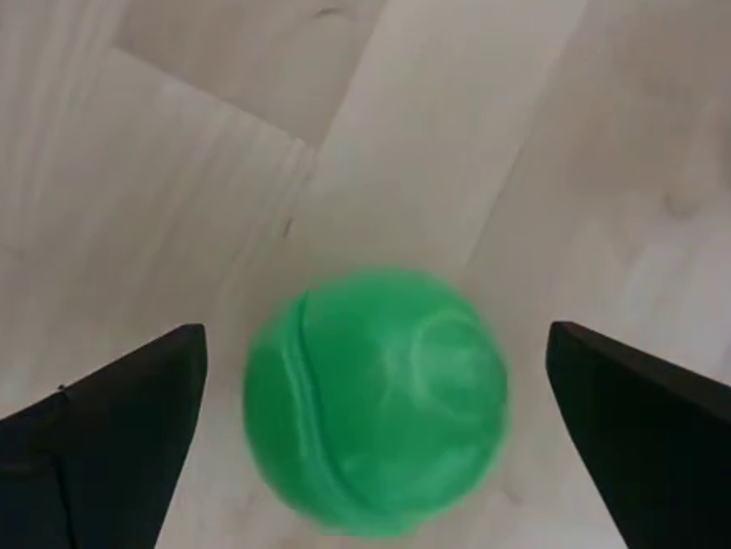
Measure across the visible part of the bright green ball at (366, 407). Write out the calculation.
True size ~ 4.8 cm
Endpoints: (251, 450), (501, 357)
Size in pixels = sqrt((501 - 251)**2 + (450 - 357)**2) = 267 px
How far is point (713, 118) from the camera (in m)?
0.15
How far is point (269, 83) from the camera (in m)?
0.12
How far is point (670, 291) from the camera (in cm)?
15.1
